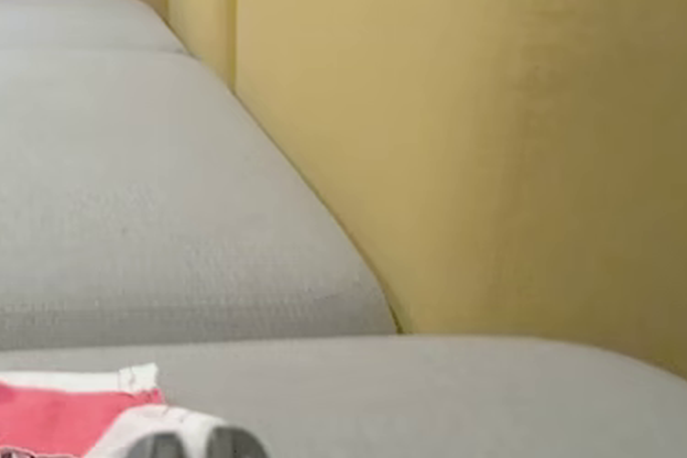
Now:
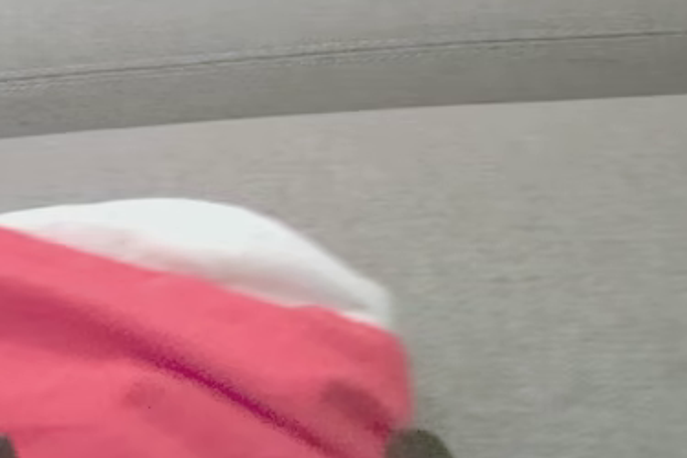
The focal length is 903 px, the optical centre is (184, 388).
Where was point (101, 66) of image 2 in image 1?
out of view
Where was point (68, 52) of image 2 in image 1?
out of view
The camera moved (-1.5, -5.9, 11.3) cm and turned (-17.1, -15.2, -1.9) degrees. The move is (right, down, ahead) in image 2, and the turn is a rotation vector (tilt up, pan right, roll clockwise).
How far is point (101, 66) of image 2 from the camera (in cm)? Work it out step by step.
Match in image 1: out of view, so can't triangulate
Depth ~ 48.4 cm
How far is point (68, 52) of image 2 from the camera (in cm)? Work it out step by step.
Match in image 1: out of view, so can't triangulate
Depth ~ 49.1 cm
